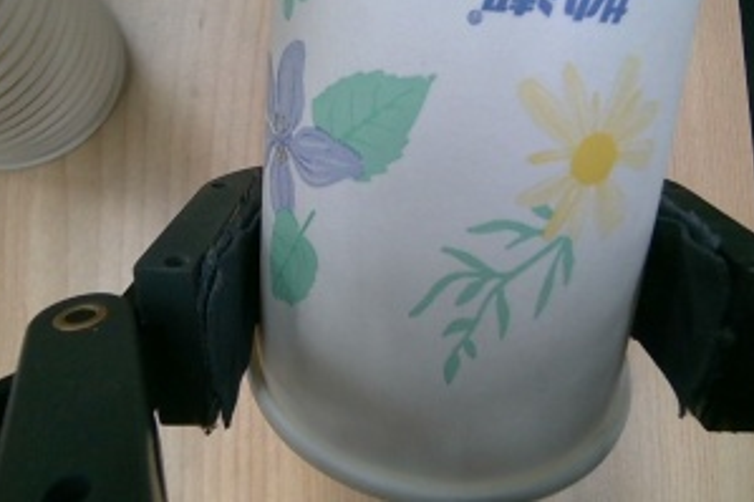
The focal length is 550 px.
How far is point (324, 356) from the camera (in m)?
0.078
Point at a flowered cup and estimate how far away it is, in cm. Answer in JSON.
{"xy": [482, 29], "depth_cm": 6.0}
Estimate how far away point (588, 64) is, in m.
0.062
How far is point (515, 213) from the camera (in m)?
0.067
